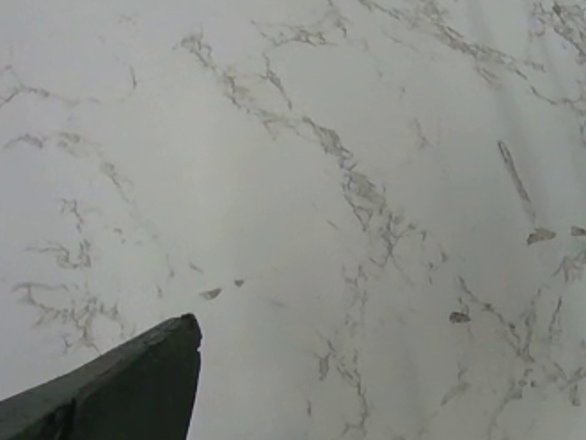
spatial distance pixel (510,7) to pixel (336,300) (centimeters): 19.8
spatial distance pixel (251,75) to pixel (34,144) (centimeters): 12.1
spatial distance pixel (354,18) to pixel (345,96) (centimeters): 5.0
pixel (336,300) depth (from camera) (centimeters): 35.5
distance from camera to pixel (510,7) (centimeters): 39.3
sensor-to-pixel (345,96) distance (centimeters): 38.8
